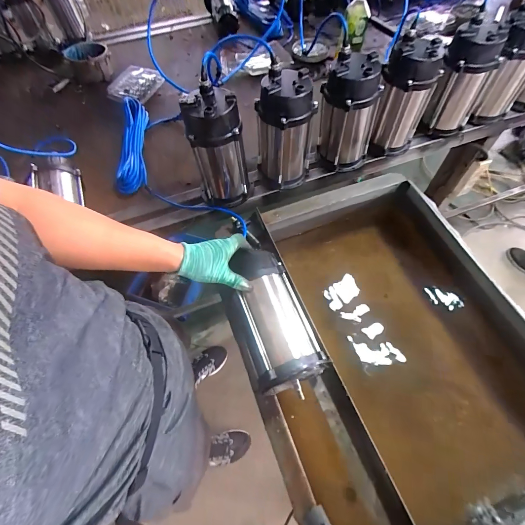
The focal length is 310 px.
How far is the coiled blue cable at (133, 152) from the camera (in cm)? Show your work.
Endpoints: (132, 97), (129, 195)
Actual size ≈ 29.0 cm
Size in the image = √((132 − 129)² + (195 − 97)²) = 98 px
Distance from the camera = focal length × actual size / size in the image = 310 × 29.0 / 98 = 91.7 cm
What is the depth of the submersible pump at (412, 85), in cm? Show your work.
Endpoints: (428, 38), (374, 156)
Actual size ≈ 34.3 cm
Size in the image = √((428 − 374)² + (156 − 38)²) = 130 px
Distance from the camera = focal length × actual size / size in the image = 310 × 34.3 / 130 = 81.8 cm
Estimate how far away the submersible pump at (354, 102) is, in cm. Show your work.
Endpoints: (360, 52), (331, 169)
Actual size ≈ 30.3 cm
Size in the image = √((360 − 331)² + (169 − 52)²) = 121 px
Distance from the camera = focal length × actual size / size in the image = 310 × 30.3 / 121 = 77.6 cm
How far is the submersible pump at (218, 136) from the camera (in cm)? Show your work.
Endpoints: (201, 65), (232, 206)
Actual size ≈ 34.1 cm
Size in the image = √((232 − 201)² + (206 − 65)²) = 144 px
Distance from the camera = focal length × actual size / size in the image = 310 × 34.1 / 144 = 73.4 cm
